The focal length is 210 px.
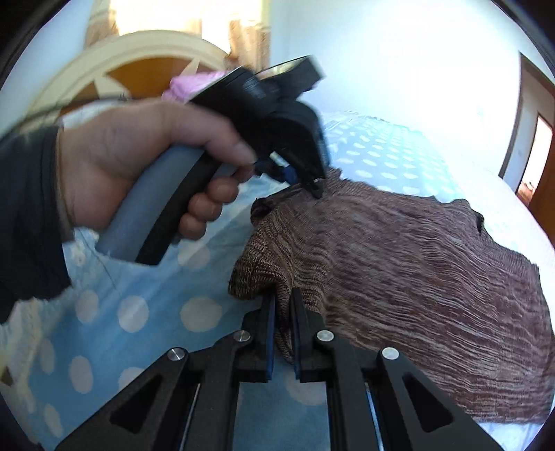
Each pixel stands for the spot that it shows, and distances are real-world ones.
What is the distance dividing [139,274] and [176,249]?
0.04 meters

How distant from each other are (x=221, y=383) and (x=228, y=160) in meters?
0.11

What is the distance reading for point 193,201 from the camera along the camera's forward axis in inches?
4.42

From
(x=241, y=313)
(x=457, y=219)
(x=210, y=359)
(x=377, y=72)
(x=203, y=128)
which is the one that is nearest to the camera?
(x=210, y=359)

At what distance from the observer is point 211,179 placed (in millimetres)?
120

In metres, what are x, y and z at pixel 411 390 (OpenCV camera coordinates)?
(0.045, 0.052, 0.049)

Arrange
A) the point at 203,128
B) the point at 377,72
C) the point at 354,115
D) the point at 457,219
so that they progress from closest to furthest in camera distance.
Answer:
1. the point at 203,128
2. the point at 457,219
3. the point at 354,115
4. the point at 377,72

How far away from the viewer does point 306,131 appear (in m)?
0.12

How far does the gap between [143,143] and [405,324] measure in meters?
0.19

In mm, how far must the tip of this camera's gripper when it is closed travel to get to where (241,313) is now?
30

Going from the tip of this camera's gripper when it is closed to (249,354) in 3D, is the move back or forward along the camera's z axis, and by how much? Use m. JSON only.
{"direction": "back", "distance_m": 0.058}

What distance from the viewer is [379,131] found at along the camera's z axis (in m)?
0.66

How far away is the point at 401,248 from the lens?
17.9cm

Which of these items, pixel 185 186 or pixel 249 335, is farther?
pixel 185 186

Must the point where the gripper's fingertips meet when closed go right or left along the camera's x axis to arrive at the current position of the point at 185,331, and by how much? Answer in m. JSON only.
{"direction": "left", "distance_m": 0.063}

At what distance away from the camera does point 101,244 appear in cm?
8.4

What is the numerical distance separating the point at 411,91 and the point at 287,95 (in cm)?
209.5

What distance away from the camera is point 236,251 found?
0.18m

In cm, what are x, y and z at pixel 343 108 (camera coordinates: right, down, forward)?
(62.7, -128.3, 175.5)

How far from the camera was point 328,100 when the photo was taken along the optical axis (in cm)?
177.3

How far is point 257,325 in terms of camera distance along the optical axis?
0.09 meters

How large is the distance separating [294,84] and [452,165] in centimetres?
68.0

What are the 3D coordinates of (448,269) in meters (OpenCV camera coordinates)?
(0.160, 0.029, 0.154)

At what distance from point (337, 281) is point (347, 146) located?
1.279 feet

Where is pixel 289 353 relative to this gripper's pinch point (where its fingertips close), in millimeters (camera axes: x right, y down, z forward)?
(4, 29, -19)

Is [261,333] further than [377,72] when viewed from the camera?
No
